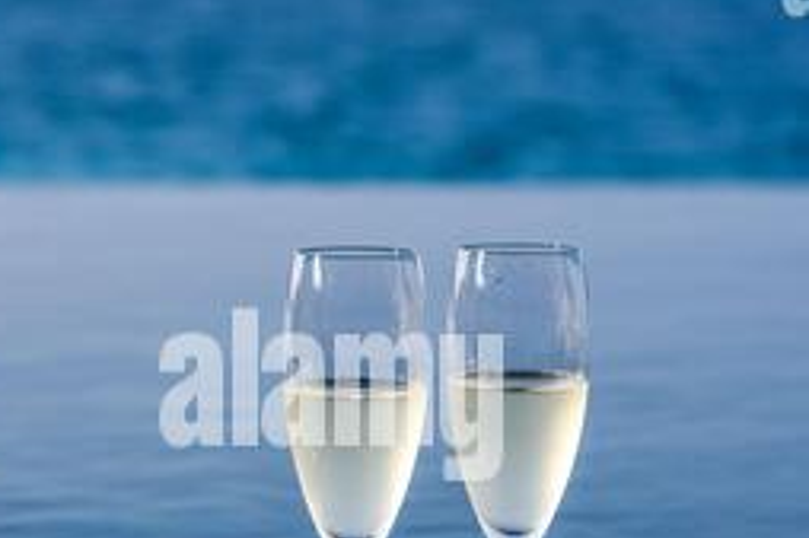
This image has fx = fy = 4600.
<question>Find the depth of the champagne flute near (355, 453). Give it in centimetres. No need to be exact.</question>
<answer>191 cm</answer>
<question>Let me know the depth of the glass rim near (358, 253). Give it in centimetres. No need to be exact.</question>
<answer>193 cm</answer>
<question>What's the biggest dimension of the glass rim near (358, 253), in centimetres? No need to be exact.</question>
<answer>5 cm</answer>
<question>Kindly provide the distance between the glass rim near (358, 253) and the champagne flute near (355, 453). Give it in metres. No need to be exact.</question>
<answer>0.09 m</answer>
